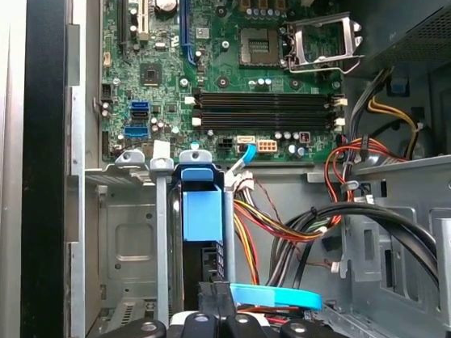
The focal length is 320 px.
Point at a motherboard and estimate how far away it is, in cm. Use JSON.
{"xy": [204, 73], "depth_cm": 32.3}
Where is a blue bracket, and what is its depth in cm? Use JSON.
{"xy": [263, 296], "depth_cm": 16.3}
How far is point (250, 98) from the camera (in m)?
0.319
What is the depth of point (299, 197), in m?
0.334
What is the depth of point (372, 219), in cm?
25.4
